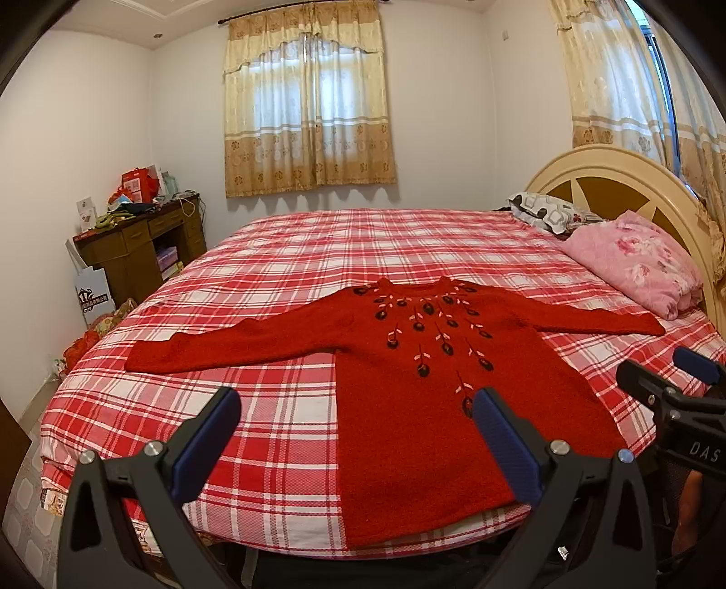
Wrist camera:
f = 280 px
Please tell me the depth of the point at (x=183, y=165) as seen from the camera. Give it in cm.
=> Approximately 203.5 cm.
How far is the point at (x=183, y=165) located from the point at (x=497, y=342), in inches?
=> Approximately 113.5 in.
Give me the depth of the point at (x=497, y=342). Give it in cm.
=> Approximately 41.4 cm.
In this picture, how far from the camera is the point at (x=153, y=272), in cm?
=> Approximately 160.9 cm.
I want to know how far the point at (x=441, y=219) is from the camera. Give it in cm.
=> Approximately 127.9 cm.
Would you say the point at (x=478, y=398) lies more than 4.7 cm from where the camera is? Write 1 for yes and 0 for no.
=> 1
